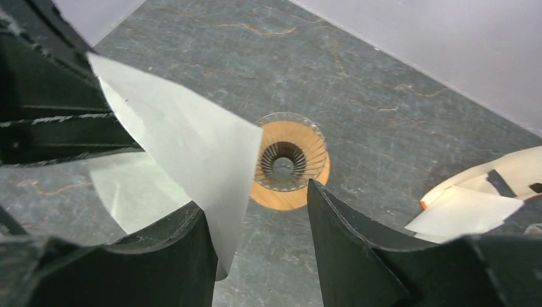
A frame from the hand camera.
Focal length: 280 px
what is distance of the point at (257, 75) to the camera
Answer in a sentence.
The picture puts the point at (257, 75) at a depth of 57.7 cm.
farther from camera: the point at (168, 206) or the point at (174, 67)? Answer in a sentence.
Comparing the point at (168, 206) with the point at (174, 67), the object at greater depth is the point at (174, 67).
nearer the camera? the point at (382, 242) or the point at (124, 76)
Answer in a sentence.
Between the point at (382, 242) and the point at (124, 76), the one more in the foreground is the point at (382, 242).
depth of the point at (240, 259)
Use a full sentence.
The camera's distance to the point at (240, 259) comes out to 46.0 cm.
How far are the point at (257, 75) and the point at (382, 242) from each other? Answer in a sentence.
A straight line from the point at (257, 75) to the point at (382, 242) would be 54.3 cm long.
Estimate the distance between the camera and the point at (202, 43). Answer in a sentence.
As far as I can tell, the point at (202, 43) is 60.9 cm from the camera.
